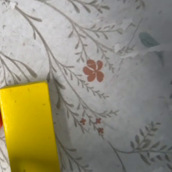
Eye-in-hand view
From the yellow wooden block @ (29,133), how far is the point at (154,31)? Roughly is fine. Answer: 0.10 m.
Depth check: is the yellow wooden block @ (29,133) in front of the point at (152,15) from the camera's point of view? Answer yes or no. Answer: Yes.
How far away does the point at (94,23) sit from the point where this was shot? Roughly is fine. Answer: 0.12 m.
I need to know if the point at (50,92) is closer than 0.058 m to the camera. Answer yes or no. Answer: No.
